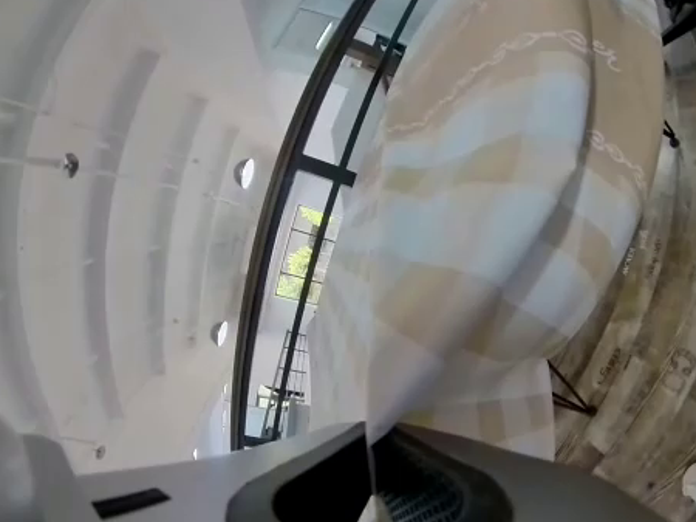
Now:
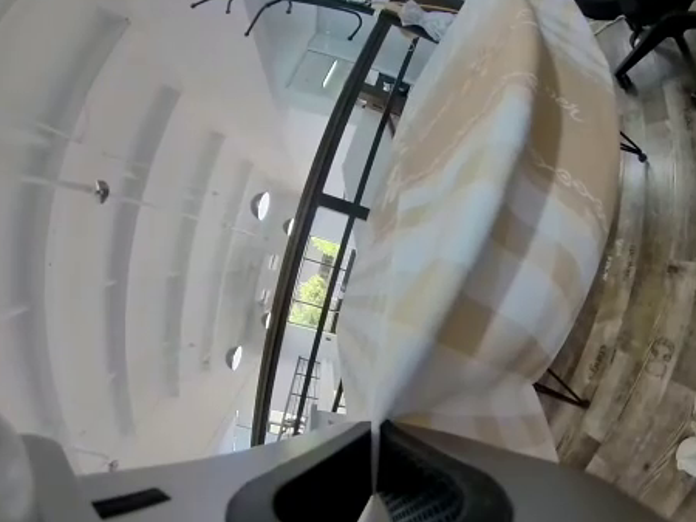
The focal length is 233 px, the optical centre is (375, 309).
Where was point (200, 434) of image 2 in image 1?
[188, 412]
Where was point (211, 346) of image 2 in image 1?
[196, 321]
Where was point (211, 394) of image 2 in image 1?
[197, 370]
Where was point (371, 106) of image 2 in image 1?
[366, 66]
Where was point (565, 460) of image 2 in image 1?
[566, 465]
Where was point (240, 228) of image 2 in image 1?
[224, 197]
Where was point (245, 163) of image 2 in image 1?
[229, 128]
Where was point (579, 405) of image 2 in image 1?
[584, 411]
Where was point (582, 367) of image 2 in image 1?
[591, 370]
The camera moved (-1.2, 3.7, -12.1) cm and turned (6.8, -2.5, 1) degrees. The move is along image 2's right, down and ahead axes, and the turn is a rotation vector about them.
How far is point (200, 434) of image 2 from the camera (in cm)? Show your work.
In image 1: (188, 412)
Lens distortion: too large to triangulate
Depth ≈ 368.2 cm
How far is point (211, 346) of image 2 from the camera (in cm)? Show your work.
In image 1: (196, 321)
Lens distortion: too large to triangulate
Depth ≈ 477.4 cm
